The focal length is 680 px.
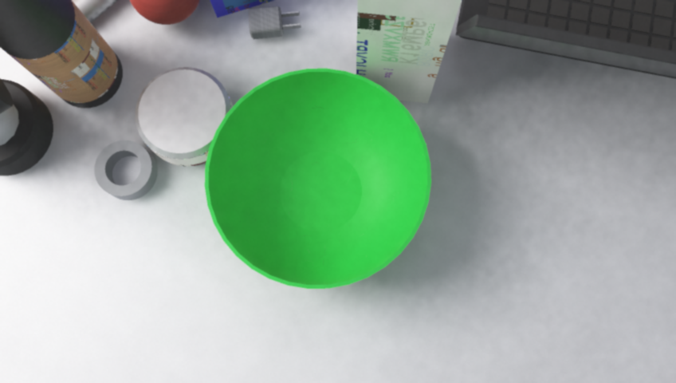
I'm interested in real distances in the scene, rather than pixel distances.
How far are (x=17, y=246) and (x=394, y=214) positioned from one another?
33.7 cm

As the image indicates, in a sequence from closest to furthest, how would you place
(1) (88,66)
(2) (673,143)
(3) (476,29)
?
(3) (476,29), (1) (88,66), (2) (673,143)

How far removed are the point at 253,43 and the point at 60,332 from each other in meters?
0.313

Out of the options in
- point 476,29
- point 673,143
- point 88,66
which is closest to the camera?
point 476,29

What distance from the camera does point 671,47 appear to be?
24.67 inches

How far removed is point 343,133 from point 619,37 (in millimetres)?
270

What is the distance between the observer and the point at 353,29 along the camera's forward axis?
649 mm

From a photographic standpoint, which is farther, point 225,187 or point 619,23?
point 619,23

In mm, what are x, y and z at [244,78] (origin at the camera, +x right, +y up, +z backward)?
(-88, 106, -641)

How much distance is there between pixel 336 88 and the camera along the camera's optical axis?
58.9cm

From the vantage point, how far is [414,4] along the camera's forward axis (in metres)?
0.452

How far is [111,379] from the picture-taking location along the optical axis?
0.585 m

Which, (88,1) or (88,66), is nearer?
(88,66)

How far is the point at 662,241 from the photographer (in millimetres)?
601

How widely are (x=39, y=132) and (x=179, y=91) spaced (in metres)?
0.129

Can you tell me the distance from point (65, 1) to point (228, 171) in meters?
0.182

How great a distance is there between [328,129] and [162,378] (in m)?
0.261

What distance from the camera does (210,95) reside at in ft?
1.971

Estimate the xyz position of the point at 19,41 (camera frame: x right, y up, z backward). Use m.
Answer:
(-0.234, 0.110, -0.502)

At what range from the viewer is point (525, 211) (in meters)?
0.609

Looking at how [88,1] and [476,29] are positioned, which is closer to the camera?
[476,29]

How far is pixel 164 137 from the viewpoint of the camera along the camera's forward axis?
0.593 meters

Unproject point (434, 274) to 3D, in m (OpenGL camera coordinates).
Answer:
(0.085, -0.073, -0.599)
